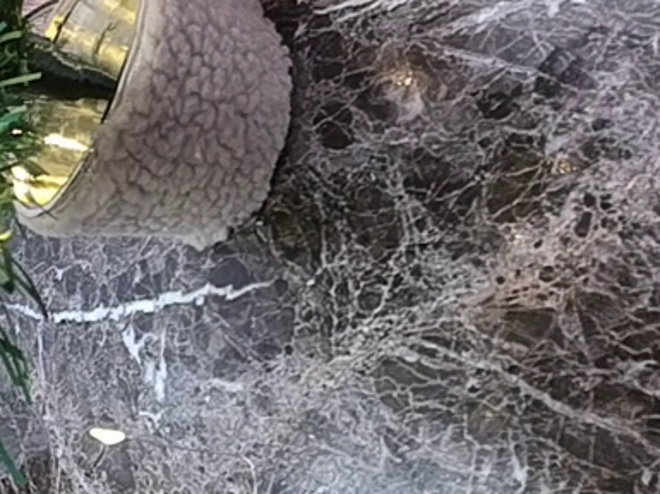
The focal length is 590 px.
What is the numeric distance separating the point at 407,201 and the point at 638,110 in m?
0.07

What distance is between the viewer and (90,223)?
0.529 ft

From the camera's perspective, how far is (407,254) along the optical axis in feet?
0.51

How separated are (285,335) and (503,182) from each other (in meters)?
0.08

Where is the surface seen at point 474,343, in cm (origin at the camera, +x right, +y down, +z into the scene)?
(3.5, 2.3, 13.9)

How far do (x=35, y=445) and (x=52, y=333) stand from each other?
0.07 meters

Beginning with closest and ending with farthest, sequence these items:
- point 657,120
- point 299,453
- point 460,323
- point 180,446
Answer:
point 657,120
point 460,323
point 299,453
point 180,446

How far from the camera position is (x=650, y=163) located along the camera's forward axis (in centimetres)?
11.7

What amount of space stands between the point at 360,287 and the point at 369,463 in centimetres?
4.9

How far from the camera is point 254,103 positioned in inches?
6.97

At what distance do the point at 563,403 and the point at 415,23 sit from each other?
0.11 metres

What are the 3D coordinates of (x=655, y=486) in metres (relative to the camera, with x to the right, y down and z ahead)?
(0.069, 0.048, 0.103)

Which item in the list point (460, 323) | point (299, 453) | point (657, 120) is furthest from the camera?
point (299, 453)

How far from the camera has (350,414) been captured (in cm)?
15.8

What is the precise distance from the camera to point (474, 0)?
6.10 inches

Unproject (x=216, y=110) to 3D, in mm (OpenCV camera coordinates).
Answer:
(-32, -40, 166)

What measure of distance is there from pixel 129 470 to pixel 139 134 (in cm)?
15.0

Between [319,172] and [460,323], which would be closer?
[460,323]

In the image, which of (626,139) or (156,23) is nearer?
(626,139)

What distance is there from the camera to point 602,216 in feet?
0.40

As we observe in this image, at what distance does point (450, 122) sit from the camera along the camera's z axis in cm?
15.4

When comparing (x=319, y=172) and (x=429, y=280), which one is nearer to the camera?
(x=429, y=280)

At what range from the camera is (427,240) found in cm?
15.3
